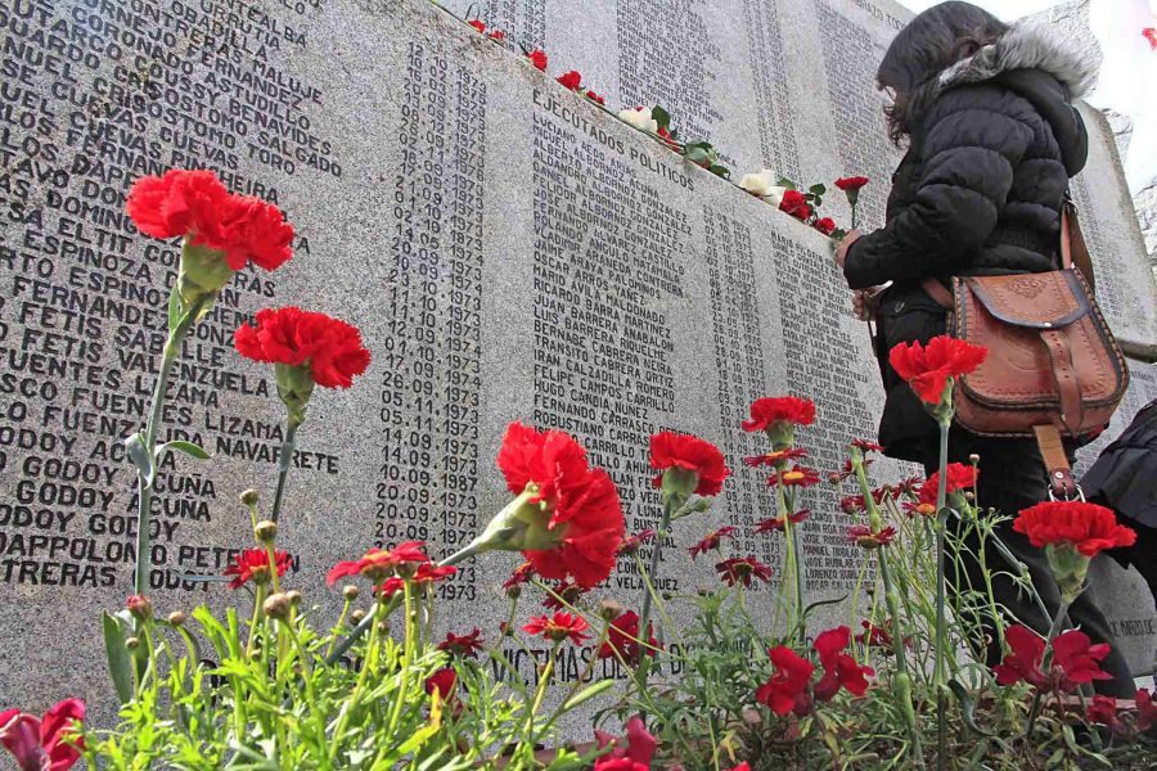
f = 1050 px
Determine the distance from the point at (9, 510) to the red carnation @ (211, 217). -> 29.0 cm or so.
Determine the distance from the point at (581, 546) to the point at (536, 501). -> 2.6 cm or so.
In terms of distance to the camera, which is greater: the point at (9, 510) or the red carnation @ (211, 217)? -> I think the point at (9, 510).
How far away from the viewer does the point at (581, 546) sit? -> Looks like 40.5 cm.
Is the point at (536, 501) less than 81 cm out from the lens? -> Yep.
